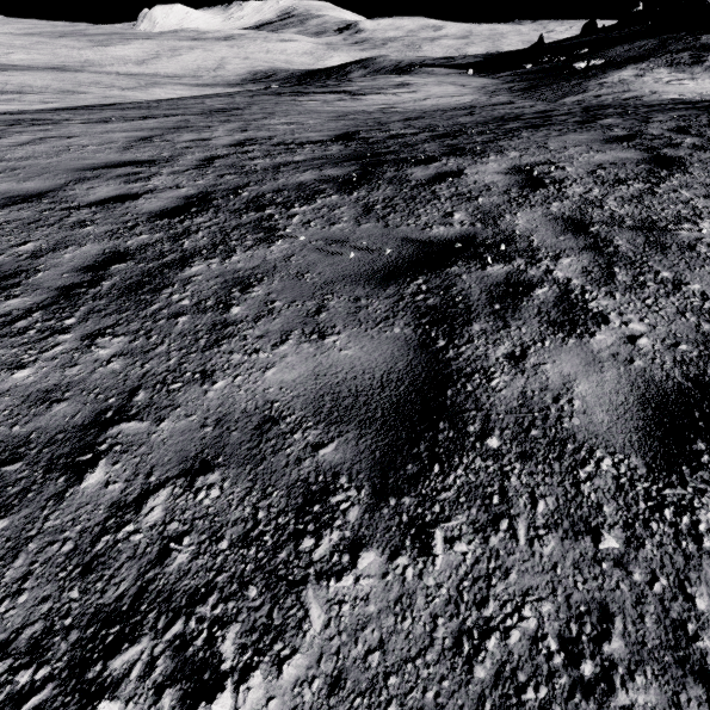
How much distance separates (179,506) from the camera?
1.47 meters

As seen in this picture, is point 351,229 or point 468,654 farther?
point 351,229

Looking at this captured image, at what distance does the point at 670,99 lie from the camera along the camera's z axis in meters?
12.9

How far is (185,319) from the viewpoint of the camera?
255cm

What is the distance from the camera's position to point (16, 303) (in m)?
2.79

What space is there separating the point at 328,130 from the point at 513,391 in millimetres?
9150

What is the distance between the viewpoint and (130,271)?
126 inches

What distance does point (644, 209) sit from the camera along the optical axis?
3723 millimetres

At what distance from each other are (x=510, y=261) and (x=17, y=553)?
10.6ft

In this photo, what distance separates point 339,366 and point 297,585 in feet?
3.58

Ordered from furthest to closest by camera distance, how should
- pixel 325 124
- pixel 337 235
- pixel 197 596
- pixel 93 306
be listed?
pixel 325 124
pixel 337 235
pixel 93 306
pixel 197 596

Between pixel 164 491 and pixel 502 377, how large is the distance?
64.7 inches

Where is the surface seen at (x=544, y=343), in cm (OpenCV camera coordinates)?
(107, -7, 216)

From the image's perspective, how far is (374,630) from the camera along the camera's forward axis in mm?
1131

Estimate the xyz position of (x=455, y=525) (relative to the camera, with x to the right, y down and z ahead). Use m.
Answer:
(0.36, 0.62, 1.37)

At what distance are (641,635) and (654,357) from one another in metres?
1.44

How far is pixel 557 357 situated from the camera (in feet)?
6.75

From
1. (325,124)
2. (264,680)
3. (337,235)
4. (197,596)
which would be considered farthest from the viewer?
(325,124)

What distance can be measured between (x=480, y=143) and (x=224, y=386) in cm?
661

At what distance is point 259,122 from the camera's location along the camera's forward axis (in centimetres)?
1022

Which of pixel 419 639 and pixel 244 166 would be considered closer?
pixel 419 639

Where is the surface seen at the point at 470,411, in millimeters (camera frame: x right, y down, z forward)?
(543, 264, 1788)

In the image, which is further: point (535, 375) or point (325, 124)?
point (325, 124)
